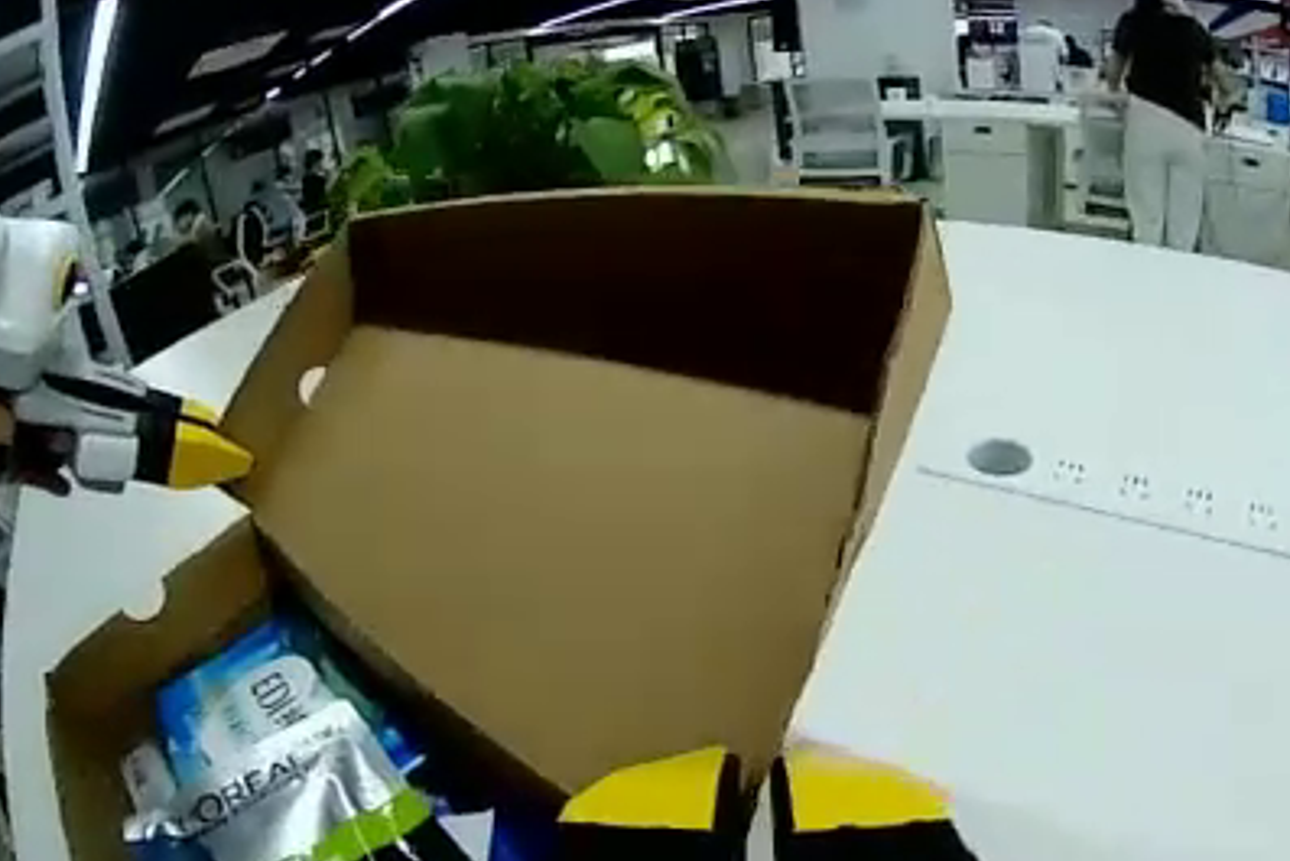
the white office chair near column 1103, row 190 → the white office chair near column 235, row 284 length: 226.8 in.
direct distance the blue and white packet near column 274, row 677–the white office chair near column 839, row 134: 128.5 in.
